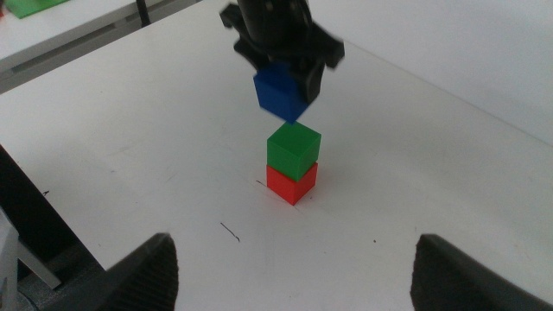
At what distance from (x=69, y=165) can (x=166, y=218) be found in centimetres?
18.3

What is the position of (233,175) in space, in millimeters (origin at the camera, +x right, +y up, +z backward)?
(-55, -27, -575)

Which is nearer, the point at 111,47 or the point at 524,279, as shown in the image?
the point at 524,279

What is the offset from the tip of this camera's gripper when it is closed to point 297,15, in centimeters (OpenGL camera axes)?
(1.5, 15.0, -20.6)

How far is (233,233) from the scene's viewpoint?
0.512m

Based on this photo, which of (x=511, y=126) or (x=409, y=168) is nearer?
(x=409, y=168)

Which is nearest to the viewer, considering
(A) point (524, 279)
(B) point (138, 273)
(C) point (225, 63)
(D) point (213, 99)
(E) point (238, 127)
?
(B) point (138, 273)

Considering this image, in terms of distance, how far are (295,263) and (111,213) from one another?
0.254 m

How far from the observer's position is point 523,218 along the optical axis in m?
0.534

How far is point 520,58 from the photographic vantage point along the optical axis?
0.597 m

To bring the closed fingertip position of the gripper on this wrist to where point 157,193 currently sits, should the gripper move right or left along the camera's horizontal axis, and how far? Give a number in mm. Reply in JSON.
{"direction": "left", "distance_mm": 167}

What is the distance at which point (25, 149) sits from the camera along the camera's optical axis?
0.602 m

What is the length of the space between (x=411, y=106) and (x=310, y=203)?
27.9 centimetres

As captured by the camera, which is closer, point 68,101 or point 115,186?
point 115,186

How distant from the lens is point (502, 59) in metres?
0.617

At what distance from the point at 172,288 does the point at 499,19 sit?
652 mm

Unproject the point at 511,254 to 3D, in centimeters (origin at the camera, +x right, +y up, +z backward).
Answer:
(30.6, -12.4, -49.9)

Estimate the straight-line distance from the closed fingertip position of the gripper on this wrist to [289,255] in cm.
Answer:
38.6

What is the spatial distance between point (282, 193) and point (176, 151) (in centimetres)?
18.2

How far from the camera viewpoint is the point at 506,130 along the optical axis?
2.129ft

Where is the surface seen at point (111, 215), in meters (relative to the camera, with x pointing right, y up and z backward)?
(-0.214, -0.079, -0.528)

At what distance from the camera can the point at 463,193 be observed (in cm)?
56.1

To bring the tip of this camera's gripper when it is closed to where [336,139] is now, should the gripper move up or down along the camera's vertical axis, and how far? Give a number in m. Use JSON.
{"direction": "up", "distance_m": 0.061}

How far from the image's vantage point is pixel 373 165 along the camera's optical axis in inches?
23.31

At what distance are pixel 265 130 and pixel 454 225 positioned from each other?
12.19 inches

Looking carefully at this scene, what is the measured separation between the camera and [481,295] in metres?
0.084

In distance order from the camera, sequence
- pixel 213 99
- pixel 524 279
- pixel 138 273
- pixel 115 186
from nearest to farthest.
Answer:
1. pixel 138 273
2. pixel 524 279
3. pixel 115 186
4. pixel 213 99
